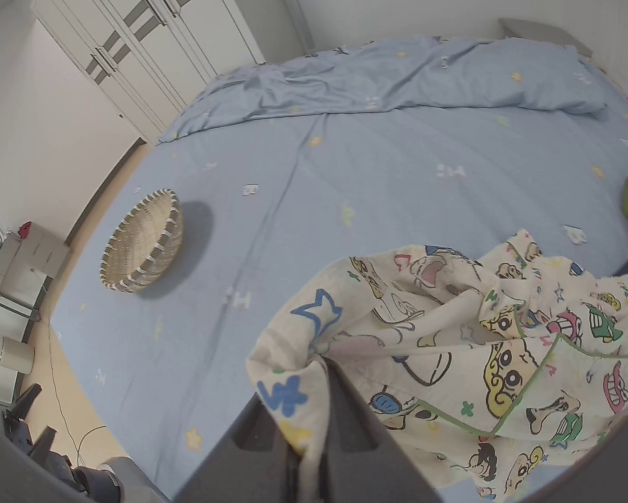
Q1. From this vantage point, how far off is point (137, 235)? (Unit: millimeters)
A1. 545mm

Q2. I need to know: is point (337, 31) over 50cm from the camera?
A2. yes

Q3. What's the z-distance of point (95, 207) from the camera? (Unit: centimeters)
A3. 239.3cm

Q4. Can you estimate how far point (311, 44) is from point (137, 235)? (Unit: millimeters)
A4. 1525mm

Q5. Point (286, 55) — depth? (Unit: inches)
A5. 42.3in

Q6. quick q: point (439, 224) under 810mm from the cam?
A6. yes

